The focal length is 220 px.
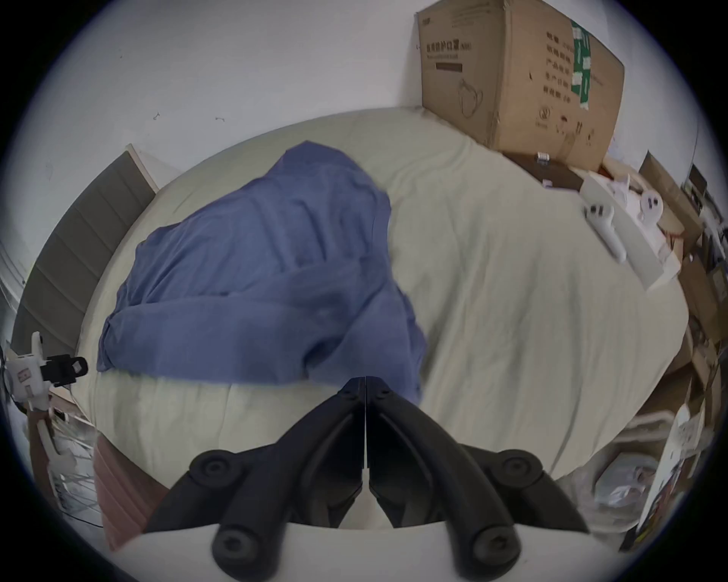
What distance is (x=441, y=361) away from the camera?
17.1 centimetres

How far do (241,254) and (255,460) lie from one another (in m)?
0.29

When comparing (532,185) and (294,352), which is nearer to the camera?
(294,352)

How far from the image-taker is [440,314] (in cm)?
19.4

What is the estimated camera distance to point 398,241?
0.817 ft

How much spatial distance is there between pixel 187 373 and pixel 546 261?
1.508 feet

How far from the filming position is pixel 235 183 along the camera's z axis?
0.43 m

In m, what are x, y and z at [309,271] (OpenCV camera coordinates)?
(-0.060, -0.022, 0.234)

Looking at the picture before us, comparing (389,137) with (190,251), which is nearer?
(190,251)

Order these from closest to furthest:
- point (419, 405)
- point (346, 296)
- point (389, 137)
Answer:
point (419, 405), point (346, 296), point (389, 137)

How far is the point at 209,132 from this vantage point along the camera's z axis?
2.174 ft

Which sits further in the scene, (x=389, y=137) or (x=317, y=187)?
(x=389, y=137)

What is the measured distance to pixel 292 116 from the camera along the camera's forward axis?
716 mm

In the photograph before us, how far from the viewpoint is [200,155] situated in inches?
29.09

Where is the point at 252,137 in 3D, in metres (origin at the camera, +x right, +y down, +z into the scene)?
(-0.520, -0.722, 0.750)

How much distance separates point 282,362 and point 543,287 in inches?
11.42

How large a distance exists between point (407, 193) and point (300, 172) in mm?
206

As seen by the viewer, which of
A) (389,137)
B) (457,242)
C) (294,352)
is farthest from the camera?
(389,137)

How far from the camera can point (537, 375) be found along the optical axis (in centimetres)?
14.6

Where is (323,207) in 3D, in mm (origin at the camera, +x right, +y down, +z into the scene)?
(-60, -123, 299)

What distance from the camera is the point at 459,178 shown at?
31.6 centimetres

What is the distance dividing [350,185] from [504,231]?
241 mm

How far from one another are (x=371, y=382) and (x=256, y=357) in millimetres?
141
